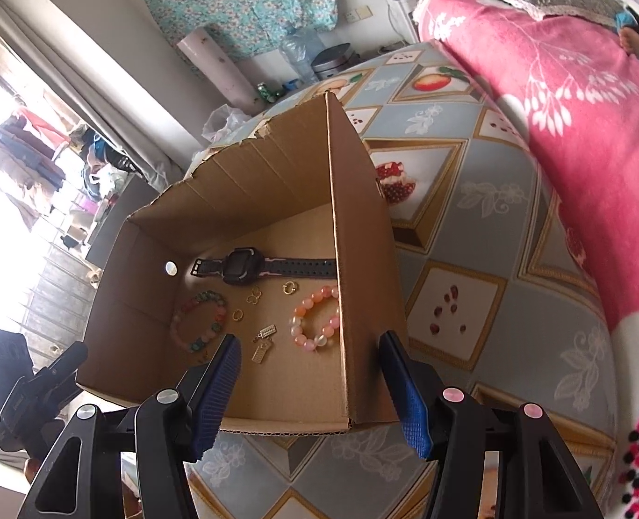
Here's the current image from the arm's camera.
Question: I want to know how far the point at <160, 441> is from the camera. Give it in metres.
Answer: 0.052 m.

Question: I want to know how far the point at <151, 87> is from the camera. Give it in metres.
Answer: 1.264 m.

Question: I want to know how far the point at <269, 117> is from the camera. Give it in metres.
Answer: 0.499 m.

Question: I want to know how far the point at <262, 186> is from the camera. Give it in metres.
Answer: 0.273 m.

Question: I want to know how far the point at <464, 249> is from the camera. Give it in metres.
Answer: 0.195 m.

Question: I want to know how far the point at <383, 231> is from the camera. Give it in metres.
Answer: 0.203 m.

